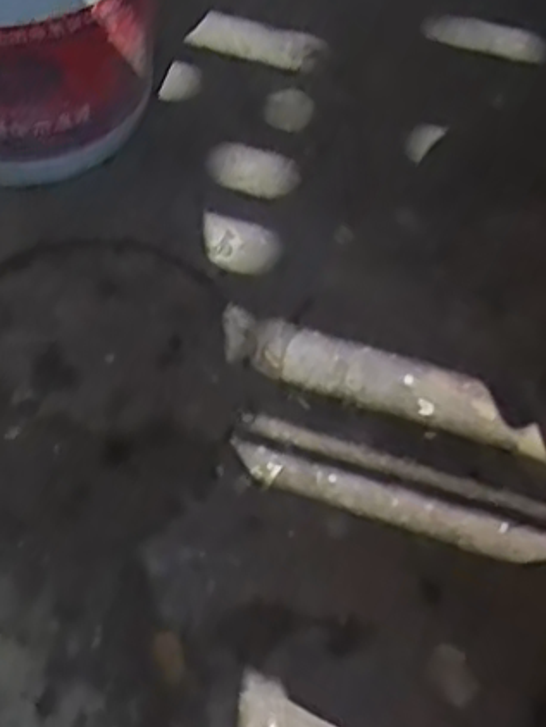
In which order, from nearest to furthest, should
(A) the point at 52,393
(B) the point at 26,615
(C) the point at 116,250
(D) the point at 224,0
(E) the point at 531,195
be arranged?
(B) the point at 26,615 < (A) the point at 52,393 < (C) the point at 116,250 < (E) the point at 531,195 < (D) the point at 224,0

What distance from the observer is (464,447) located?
2.295 feet

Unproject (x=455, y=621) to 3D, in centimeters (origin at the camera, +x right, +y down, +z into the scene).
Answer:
(11.0, 15.4, 62.1)

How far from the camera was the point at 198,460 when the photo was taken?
0.68 metres

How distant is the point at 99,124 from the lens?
2.483 feet

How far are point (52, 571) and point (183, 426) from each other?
0.13 m

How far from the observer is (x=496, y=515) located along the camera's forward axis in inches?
26.30

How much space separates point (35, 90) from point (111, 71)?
63 millimetres

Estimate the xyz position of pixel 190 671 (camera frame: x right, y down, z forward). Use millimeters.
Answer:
(-50, 181, 600)

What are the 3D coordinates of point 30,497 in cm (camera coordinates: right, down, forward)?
(-16.0, 8.7, 64.7)

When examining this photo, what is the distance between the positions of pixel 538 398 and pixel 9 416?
37.9 centimetres

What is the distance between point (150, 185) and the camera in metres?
0.79

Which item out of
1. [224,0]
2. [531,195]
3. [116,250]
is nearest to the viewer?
[116,250]

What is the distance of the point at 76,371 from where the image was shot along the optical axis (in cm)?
70.1

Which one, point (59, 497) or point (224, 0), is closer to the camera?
point (59, 497)

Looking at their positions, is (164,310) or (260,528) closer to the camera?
(260,528)

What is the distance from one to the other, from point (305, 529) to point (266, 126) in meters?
0.39

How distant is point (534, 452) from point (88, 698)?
1.116ft

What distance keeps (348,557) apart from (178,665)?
12.6 centimetres

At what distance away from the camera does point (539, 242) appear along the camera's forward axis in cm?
85.7

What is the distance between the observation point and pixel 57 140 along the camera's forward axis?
0.75 meters

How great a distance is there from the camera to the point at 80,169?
30.10 inches
